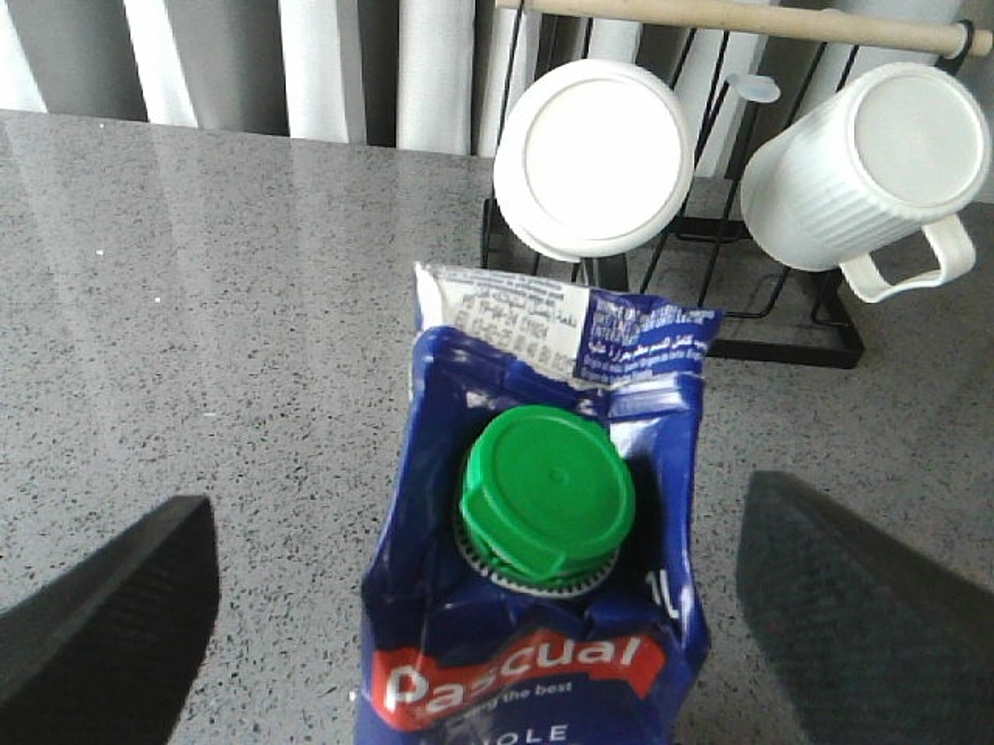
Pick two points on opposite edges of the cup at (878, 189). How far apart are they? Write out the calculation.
Physical size ≈ 10.3 cm
Endpoints: (819, 105), (944, 283)
Apparent size = √((944 - 819)² + (283 - 105)²) = 218 px
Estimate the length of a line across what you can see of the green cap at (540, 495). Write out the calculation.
Physical size ≈ 3.0 cm
Endpoints: (464, 470), (631, 525)
Apparent size = √((631 - 464)² + (525 - 470)²) = 176 px
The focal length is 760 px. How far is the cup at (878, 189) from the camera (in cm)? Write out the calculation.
Depth = focal length × physical size / apparent size = 760 × 10.3 / 218 = 35.9 cm
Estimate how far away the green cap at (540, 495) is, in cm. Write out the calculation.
Depth = focal length × physical size / apparent size = 760 × 3.0 / 176 = 13.0 cm
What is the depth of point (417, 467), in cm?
13.4
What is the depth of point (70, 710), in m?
0.067
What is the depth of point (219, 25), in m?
0.553
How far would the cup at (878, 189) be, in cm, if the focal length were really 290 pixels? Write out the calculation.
Depth = focal length × physical size / apparent size = 290 × 10.3 / 218 = 13.7 cm
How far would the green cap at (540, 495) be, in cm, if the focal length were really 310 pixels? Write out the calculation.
Depth = focal length × physical size / apparent size = 310 × 3.0 / 176 = 5.3 cm
